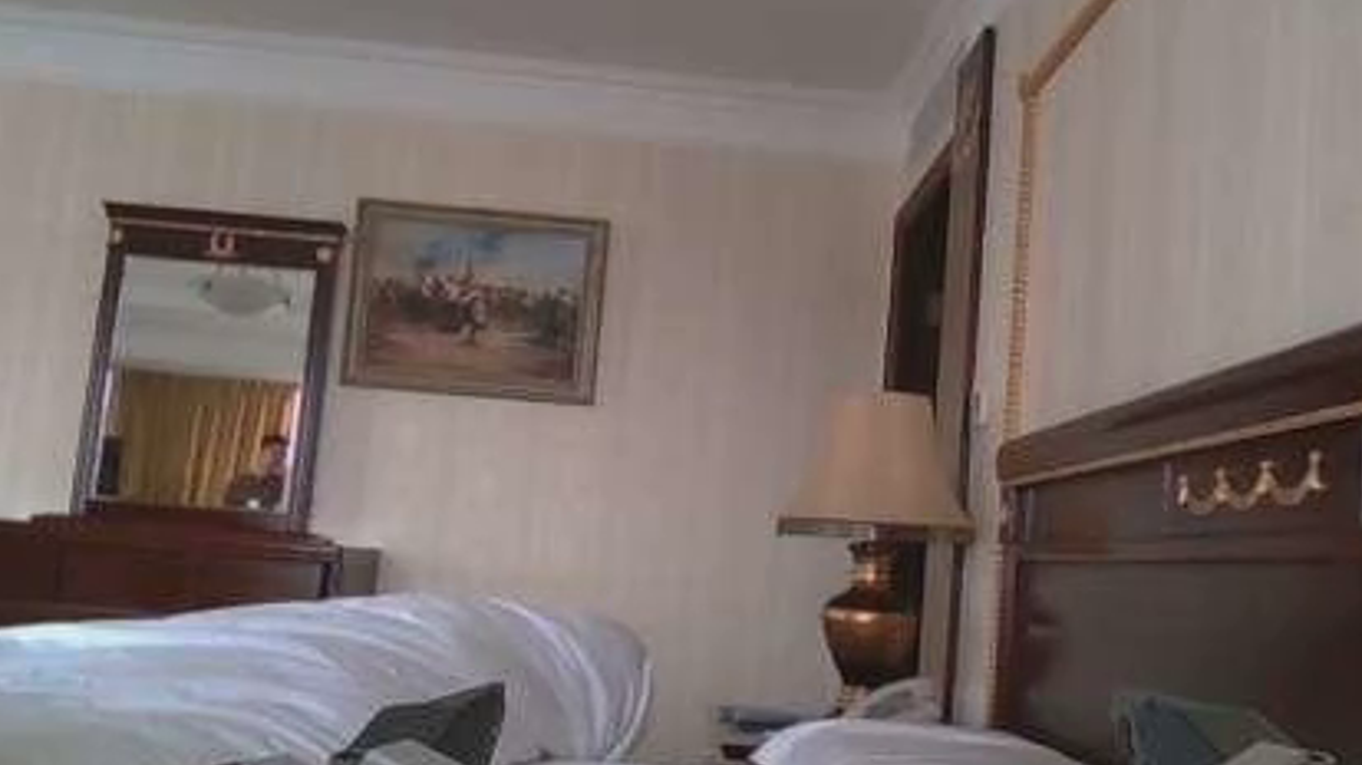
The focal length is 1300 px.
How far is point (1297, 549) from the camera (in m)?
1.290
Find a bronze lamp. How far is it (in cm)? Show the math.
Pixel: (878, 489)
Endpoints: (834, 406), (916, 644)
Apparent size = sqrt((916 - 834)**2 + (644 - 406)**2) = 252 px
Real size ~ 53.1 cm
Depth = focal length * real size / apparent size = 1300 * 53.1 / 252 = 273.9 cm
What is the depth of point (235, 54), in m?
4.030
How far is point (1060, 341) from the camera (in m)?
2.285
